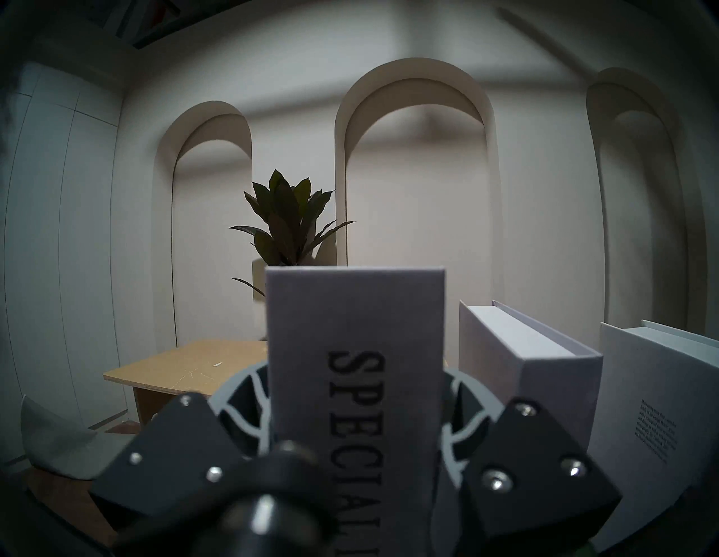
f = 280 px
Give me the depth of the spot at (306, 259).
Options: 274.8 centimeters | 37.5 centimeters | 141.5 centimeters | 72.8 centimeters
141.5 centimeters
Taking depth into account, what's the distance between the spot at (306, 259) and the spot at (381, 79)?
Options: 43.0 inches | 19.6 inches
43.0 inches
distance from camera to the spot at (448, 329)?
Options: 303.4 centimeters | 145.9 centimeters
145.9 centimeters
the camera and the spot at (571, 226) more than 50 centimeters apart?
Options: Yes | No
Yes
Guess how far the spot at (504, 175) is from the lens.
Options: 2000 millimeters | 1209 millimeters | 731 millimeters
1209 millimeters
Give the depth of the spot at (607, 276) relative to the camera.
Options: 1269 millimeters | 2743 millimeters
1269 millimeters
